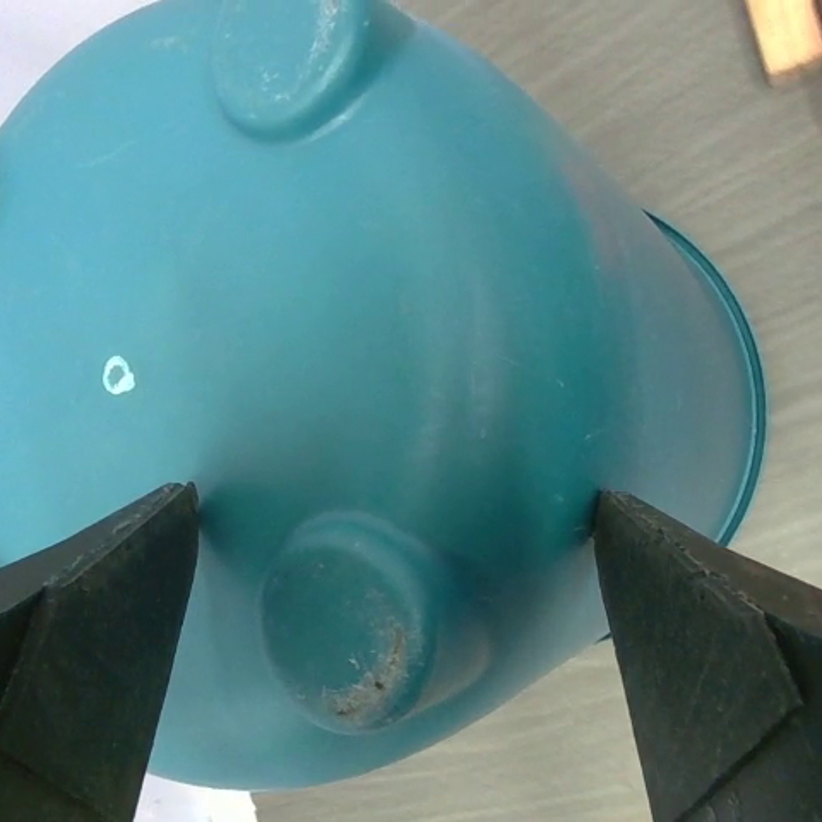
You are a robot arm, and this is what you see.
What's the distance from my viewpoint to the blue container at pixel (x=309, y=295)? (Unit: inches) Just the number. 5.4
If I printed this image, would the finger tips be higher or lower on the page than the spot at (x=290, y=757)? higher
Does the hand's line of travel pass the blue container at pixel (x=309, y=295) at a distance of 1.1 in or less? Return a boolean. false
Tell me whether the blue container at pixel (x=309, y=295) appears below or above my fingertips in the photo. above
